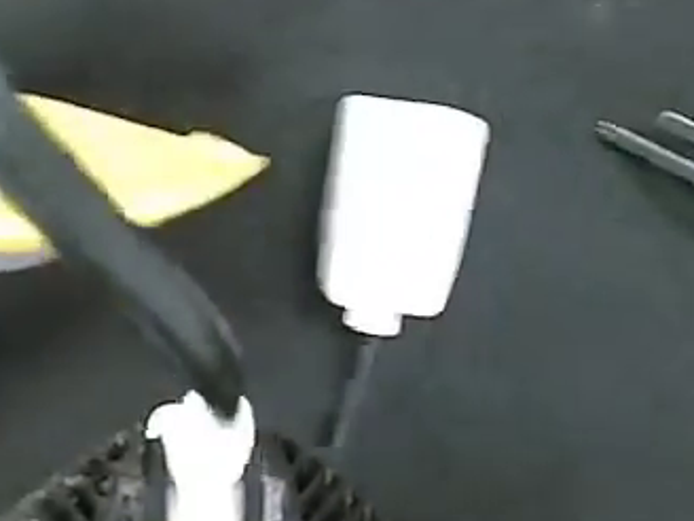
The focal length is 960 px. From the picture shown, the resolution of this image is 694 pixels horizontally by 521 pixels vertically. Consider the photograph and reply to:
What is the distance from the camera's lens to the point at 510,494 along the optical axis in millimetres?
270

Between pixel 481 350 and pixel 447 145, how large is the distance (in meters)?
0.062

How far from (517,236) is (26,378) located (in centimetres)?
13.1

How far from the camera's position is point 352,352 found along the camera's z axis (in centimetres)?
25.2

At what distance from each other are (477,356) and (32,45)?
0.136 meters

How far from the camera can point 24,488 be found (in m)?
0.242

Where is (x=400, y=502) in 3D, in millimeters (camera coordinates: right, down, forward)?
(15, 67, 263)

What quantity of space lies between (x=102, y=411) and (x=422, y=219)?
0.311ft

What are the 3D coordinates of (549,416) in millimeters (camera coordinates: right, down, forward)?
(55, 43, 267)

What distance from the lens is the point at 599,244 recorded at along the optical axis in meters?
0.260

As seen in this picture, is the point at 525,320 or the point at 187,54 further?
the point at 525,320

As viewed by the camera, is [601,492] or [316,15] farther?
[601,492]

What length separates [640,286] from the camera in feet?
0.868

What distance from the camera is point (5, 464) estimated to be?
240mm

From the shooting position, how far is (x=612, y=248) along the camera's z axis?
0.261 metres

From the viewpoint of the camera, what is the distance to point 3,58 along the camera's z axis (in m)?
0.221

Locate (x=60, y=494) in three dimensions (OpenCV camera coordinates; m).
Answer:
(-0.034, 0.028, 0.111)

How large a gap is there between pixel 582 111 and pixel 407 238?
0.060 m

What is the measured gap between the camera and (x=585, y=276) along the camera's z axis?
26.1 cm

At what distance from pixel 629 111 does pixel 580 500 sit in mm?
107
